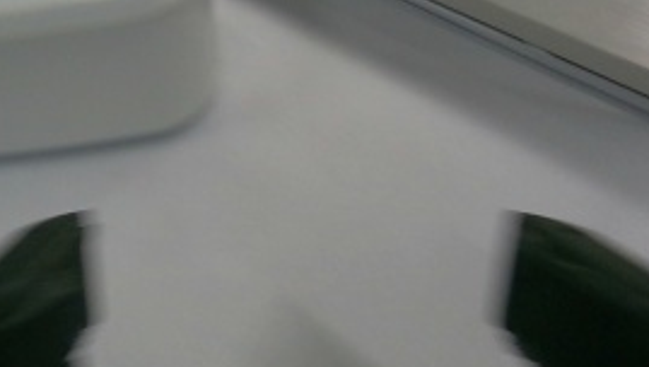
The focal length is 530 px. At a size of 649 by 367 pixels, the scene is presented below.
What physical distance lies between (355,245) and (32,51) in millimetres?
111

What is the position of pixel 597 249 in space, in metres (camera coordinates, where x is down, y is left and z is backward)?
(0.010, -0.038, -0.080)

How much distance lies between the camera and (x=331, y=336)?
5.85 inches

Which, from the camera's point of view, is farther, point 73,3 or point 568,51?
point 568,51

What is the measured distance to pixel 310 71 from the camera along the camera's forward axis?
0.21m

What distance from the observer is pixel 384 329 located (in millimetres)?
151

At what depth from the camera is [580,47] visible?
208 mm

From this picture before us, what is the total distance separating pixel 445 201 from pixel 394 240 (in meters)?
0.02

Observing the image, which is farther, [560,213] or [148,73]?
[560,213]

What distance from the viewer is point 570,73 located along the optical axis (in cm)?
21.5

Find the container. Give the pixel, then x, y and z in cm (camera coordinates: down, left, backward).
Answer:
(18, 39), at (-3.9, 8.3, -13.4)

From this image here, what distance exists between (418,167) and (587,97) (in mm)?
74

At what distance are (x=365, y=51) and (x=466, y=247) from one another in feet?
0.31

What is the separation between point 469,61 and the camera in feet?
0.72

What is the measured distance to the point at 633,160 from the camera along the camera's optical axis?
19.4 centimetres

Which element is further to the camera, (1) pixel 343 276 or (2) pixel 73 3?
(1) pixel 343 276

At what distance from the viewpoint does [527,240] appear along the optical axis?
8.4 cm

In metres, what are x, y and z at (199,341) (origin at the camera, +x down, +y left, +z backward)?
(0.045, 0.036, -0.144)
